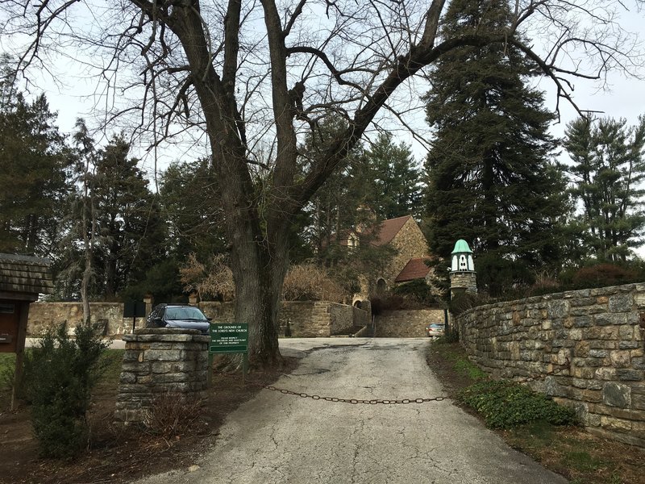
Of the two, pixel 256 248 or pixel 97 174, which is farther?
pixel 97 174

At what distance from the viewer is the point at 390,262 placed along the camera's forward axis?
1501 inches

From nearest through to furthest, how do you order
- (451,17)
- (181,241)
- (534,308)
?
(534,308) → (451,17) → (181,241)

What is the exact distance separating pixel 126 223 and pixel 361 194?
58.3ft

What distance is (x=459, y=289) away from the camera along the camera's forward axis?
1745 centimetres

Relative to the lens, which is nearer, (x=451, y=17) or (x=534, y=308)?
(x=534, y=308)

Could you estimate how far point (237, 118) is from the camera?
418 inches

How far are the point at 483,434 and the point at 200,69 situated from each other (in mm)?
8777

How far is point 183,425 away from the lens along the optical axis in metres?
6.04

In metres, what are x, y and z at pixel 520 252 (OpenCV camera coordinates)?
(9.70, 0.49, 22.89)

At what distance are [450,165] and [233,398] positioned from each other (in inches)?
753

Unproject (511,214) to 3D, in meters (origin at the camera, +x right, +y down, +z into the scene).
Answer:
(9.49, -1.36, 23.45)

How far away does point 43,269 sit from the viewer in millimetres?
8078

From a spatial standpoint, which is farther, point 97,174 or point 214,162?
point 97,174

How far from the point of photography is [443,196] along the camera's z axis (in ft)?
81.5

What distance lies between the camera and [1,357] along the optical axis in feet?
42.4

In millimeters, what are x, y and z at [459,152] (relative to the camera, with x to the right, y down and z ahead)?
(3253, -2108, 11055)

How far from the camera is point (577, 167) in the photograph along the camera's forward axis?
34062 mm

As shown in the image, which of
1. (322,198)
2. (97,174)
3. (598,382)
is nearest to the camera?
(598,382)

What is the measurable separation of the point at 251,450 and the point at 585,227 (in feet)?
102

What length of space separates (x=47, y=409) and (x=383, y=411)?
456cm

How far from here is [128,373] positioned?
6305mm

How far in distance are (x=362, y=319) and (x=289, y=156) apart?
23.8 meters
